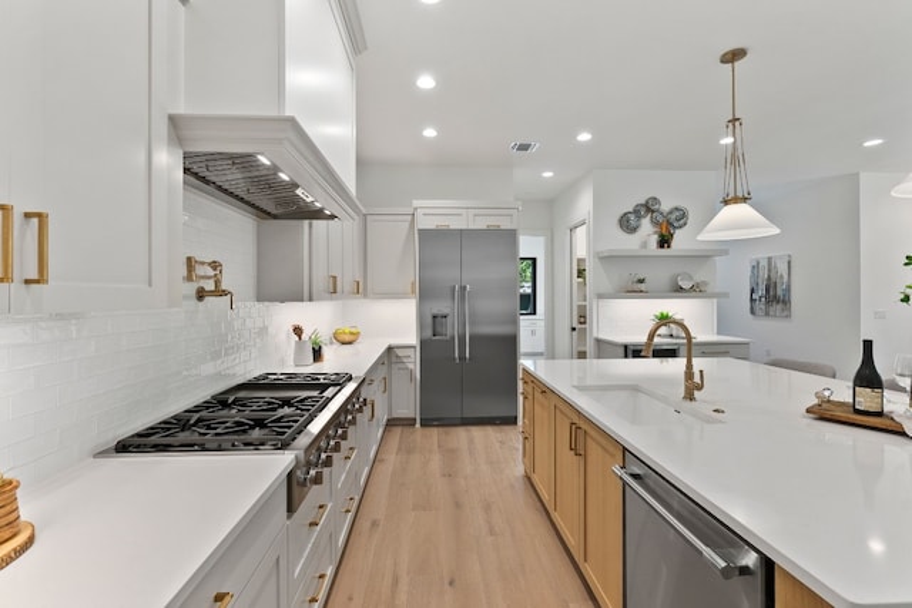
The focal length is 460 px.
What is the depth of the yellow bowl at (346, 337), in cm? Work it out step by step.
Endpoints: (332, 336), (360, 336)
Physical span ≈ 27.4 cm
Span in pixels = 360 − 332 = 28 px
Depth = focal length × physical span ÷ span in pixels = 460 × 27.4 ÷ 28 = 450.1 cm
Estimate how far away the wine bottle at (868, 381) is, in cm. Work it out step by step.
Endpoints: (869, 339), (867, 415)
Physical span ≈ 26.7 cm
Span in pixels = √((869 − 867)² + (415 − 339)²) = 76 px
Depth = focal length × physical span ÷ span in pixels = 460 × 26.7 ÷ 76 = 161.6 cm
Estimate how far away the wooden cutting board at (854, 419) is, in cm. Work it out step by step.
Endpoints: (806, 407), (903, 426)
Physical span ≈ 34.9 cm
Span in pixels = √((903 − 806)² + (426 − 407)²) = 99 px
Depth = focal length × physical span ÷ span in pixels = 460 × 34.9 ÷ 99 = 162.2 cm
